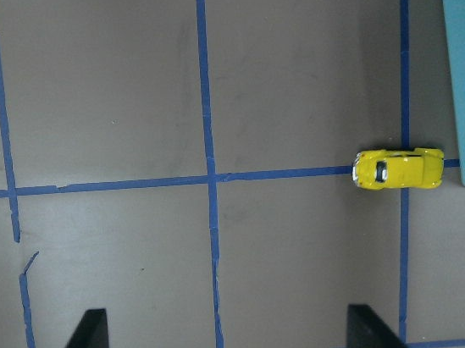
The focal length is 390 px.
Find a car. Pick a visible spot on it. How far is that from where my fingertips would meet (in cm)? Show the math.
Where the fingertips would meet: at (224, 314), depth ≈ 16.0 cm
Car: at (377, 168), depth ≈ 44.7 cm
Forward = object depth - fingertip depth = 44.7 - 16.0 = 28.7 cm
Right of the fingertips ≈ 19.4 cm
Down from the fingertips ≈ -6.2 cm
Straight-line distance = √(forward² + right² + down²) = √(28.7² + 19.4² + (-6.2)²) = 35.2 cm
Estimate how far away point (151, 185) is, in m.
0.484
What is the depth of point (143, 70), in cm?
46.4
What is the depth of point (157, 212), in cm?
48.9
